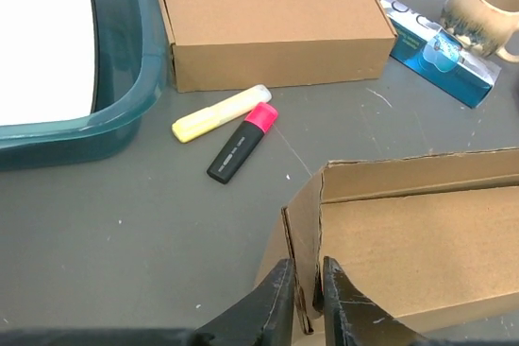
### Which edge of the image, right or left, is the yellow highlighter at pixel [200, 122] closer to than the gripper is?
Left.

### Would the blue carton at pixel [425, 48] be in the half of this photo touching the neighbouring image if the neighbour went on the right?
Yes.

